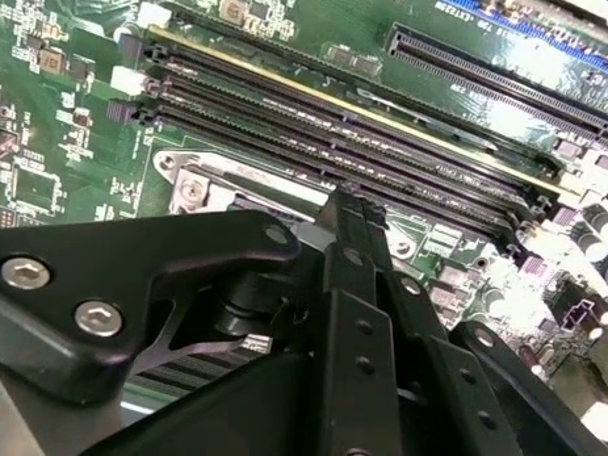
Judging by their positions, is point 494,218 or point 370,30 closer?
point 370,30

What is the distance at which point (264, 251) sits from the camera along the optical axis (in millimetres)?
104

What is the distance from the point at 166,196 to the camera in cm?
19.7

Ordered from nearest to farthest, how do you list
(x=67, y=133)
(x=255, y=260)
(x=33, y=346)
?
(x=33, y=346) < (x=255, y=260) < (x=67, y=133)

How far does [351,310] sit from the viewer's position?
0.092 metres

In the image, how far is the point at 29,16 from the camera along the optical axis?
0.171 m

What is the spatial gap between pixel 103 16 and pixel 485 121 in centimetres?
13.0

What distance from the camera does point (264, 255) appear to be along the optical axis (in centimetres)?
10.3

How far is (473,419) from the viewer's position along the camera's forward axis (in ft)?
0.258

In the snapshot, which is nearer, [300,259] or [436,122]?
[300,259]

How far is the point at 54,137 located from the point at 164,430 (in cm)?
15.6

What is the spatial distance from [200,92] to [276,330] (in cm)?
9.9

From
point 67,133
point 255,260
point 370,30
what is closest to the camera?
point 255,260

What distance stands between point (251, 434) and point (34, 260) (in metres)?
0.039

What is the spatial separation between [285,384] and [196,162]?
0.403 feet

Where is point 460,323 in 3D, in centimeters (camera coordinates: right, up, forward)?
(3.7, -2.3, 12.1)

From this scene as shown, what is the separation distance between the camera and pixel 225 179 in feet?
0.621

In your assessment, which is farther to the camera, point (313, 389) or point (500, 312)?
point (500, 312)

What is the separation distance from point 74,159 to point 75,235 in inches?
4.84

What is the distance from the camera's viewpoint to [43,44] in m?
0.174

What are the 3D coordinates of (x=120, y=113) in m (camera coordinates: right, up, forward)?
(-0.057, 0.036, 0.165)

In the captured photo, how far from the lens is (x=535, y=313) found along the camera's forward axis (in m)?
0.213

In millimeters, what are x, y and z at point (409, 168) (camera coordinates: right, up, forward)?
(37, 20, 182)
